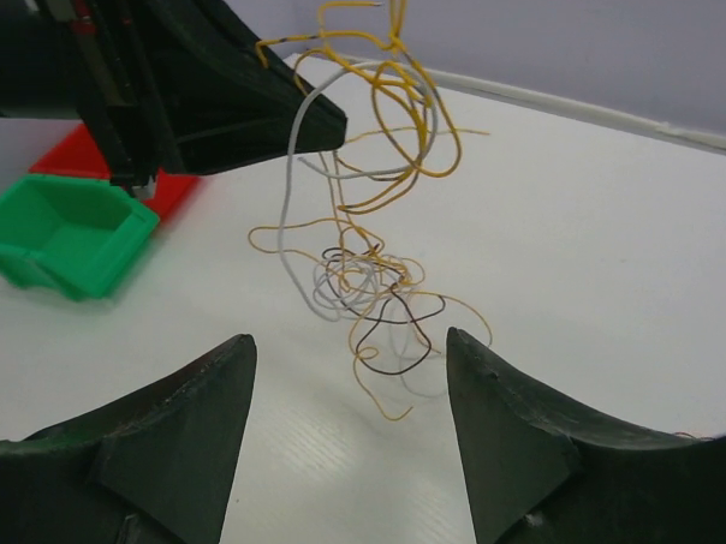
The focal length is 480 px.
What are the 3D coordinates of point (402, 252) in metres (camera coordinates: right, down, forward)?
(0.041, -0.020, 0.496)

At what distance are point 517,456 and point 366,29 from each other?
81.8 centimetres

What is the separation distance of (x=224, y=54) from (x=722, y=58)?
540 mm

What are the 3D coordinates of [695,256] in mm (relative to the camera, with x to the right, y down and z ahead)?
(304, -14, 428)

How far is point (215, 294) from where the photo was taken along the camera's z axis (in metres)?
0.506

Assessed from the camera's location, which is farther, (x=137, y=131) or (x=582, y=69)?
(x=582, y=69)

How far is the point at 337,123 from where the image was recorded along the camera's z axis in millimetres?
234

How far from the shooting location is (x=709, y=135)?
535mm

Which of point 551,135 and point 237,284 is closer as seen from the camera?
point 237,284

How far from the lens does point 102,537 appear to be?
6.5cm

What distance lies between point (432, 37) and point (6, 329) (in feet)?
2.207

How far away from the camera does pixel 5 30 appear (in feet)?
0.544

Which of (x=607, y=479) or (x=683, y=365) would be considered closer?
(x=607, y=479)

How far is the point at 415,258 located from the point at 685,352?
0.247m

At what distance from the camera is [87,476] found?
0.060 m

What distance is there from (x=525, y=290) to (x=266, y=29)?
2.155 feet

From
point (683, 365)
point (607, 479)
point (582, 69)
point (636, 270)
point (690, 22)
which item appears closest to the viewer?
point (607, 479)

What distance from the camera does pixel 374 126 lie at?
657mm

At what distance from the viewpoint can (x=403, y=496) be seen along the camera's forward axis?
34.1 cm

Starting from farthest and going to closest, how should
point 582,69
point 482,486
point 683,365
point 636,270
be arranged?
1. point 582,69
2. point 636,270
3. point 683,365
4. point 482,486

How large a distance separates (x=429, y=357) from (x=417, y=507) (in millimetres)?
123

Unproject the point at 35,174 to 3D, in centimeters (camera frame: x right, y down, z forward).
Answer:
(-40.5, -12.0, 58.6)

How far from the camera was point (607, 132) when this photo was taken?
0.563 metres
